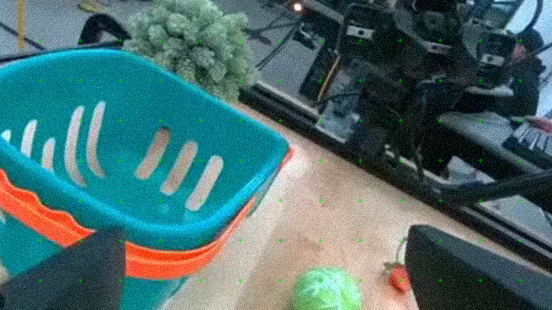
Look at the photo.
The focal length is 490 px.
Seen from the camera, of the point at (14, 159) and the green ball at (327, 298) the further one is the green ball at (327, 298).
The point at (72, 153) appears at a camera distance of 14.8 inches.
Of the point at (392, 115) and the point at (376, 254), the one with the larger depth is the point at (392, 115).
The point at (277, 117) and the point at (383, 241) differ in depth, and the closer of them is the point at (383, 241).
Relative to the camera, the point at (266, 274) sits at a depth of 15.4 inches.
